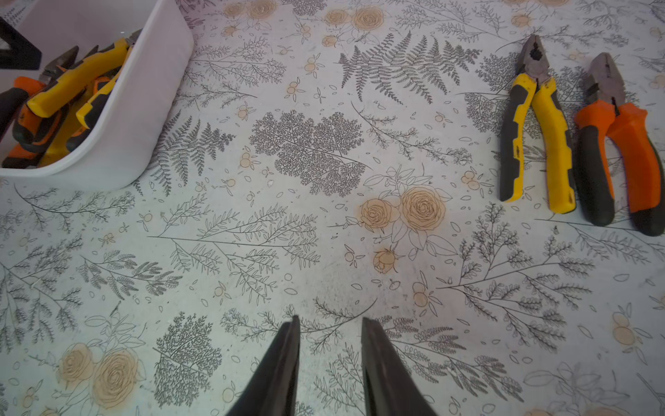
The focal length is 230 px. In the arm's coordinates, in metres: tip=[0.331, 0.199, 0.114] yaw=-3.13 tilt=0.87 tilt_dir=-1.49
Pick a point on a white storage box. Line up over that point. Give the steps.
White storage box: at (109, 159)
Spot straight below the gripper: (337, 324)
Gap right in the image ≈ -0.202 m
Gap up in the image ≈ 0.123 m
Image right, in the arm's axes = (cos(yaw), sin(yaw)) = (cos(-3.13), sin(-3.13)) = (-1.000, -0.012)
Image up, in the arm's axes = (-sin(yaw), cos(yaw)) = (0.012, -1.000)
Move = gap right · image right + gap up · image up = -0.202 · (-1.000, -0.012) + 0.123 · (0.012, -1.000) = (0.203, -0.121) m
New position = tip + move = (0.331, 0.199) + (0.203, -0.121) = (0.534, 0.078) m
Distance to move = √(0.203² + (-0.121)²) = 0.236 m
Lined up before moving (within 0.02 m)? 0.236 ≥ 0.02, so no
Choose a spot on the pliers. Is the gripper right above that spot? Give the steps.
Pliers: at (534, 85)
Spot straight below the gripper: (337, 324)
Gap right in the image ≈ 0.189 m
Gap up in the image ≈ 0.193 m
Image right, in the arm's axes = (cos(yaw), sin(yaw)) = (cos(-3.13), sin(-3.13)) = (-1.000, -0.012)
Image up, in the arm's axes = (-sin(yaw), cos(yaw)) = (0.012, -1.000)
Move = gap right · image right + gap up · image up = 0.189 · (-1.000, -0.012) + 0.193 · (0.012, -1.000) = (-0.187, -0.195) m
New position = tip + move = (0.331, 0.199) + (-0.187, -0.195) = (0.144, 0.004) m
Distance to move = √((-0.187)² + (-0.195)²) = 0.270 m
Lined up (within 0.02 m)? 0.270 ≥ 0.02, so no
